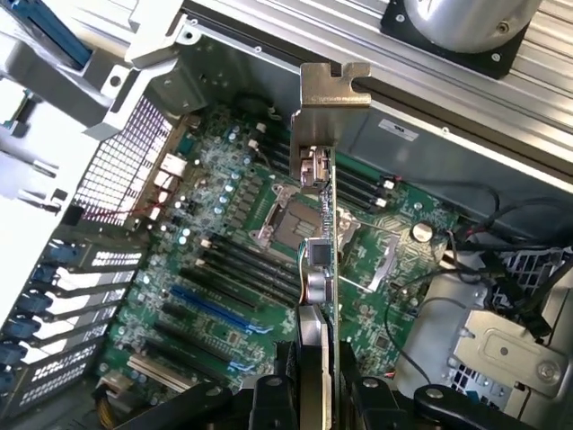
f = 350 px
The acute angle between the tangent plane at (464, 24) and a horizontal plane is 82°.
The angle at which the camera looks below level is 81°.
